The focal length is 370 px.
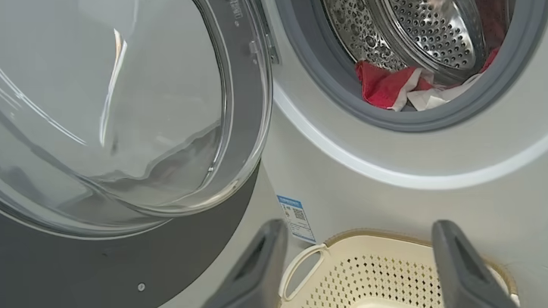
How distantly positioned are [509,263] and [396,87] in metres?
0.280

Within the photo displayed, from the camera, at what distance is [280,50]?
1.765 ft

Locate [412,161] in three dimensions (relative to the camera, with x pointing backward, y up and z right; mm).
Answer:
(-460, -7, 177)

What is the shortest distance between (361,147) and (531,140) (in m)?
0.218

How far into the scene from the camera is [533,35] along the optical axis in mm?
314

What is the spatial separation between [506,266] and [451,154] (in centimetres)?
16.7

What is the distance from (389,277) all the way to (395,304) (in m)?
0.048

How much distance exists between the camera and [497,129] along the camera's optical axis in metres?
0.368

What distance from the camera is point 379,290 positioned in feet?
1.736

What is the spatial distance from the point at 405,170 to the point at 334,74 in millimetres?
163

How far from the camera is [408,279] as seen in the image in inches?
19.44

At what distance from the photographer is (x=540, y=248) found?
1.225ft

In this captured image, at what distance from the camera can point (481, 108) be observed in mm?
373

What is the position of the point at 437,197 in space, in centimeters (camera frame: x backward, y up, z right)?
(-43.8, -5.1, 20.5)

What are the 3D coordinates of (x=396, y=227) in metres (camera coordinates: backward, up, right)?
(-0.512, -0.104, 0.177)

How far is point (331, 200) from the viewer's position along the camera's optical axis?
581 millimetres

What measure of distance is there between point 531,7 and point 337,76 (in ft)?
0.842

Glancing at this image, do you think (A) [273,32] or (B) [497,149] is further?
(A) [273,32]

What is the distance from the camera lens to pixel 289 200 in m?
0.662
